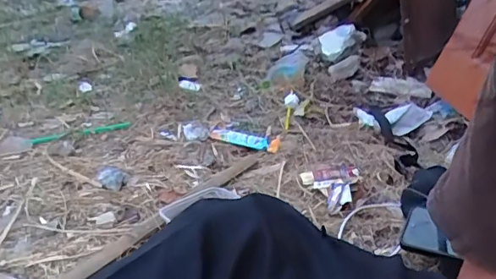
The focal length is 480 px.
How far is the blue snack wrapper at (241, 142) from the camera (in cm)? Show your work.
Edge pixels: (209, 136), (280, 144)
True size ≈ 14.2 cm
Apparent size = √((280 − 209)² + (144 − 136)²) = 71 px
Depth = focal length × true size ÷ apparent size = 480 × 14.2 ÷ 71 = 96.0 cm
